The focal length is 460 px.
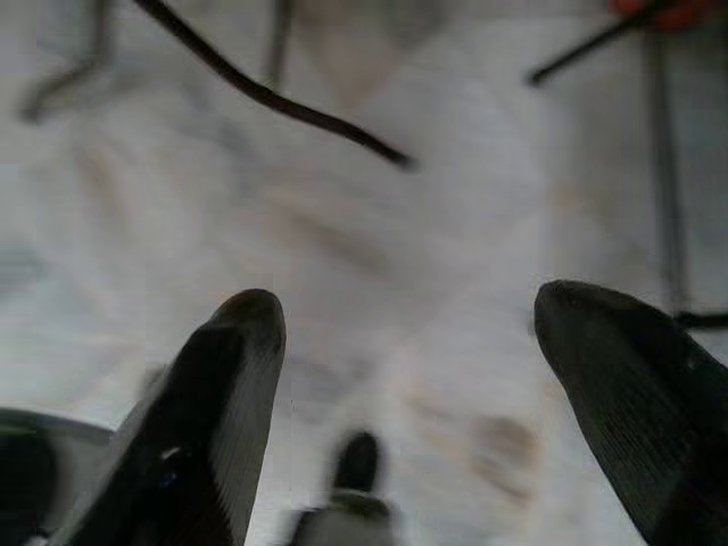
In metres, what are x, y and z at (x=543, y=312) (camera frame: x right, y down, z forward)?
(0.040, 0.009, 0.102)

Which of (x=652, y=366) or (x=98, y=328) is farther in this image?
(x=98, y=328)

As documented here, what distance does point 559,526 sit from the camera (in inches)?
24.50

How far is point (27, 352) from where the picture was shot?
730 mm

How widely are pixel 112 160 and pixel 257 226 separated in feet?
0.921

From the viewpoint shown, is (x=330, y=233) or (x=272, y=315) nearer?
(x=272, y=315)

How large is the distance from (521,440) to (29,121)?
0.962 m

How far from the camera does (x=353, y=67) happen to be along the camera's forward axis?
0.814 m

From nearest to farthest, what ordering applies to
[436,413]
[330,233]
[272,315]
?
[272,315] < [436,413] < [330,233]

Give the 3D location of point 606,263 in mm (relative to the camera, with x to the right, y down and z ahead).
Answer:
(413, -12, 776)

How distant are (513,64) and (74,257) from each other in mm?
828

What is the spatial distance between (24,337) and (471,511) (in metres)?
0.737

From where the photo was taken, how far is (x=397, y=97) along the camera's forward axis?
80.4 centimetres

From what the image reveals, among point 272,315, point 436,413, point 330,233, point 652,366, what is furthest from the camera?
point 330,233

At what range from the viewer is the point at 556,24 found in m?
0.834

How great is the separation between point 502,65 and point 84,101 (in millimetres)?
743

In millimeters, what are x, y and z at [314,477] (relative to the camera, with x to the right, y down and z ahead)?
(-68, 284, 629)

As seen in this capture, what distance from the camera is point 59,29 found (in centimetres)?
82.9

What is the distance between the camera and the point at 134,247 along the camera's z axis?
75.6 centimetres

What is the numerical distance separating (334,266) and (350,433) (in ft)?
0.850

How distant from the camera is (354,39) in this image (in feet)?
2.706

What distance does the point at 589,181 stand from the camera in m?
0.798

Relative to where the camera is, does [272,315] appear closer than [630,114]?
Yes
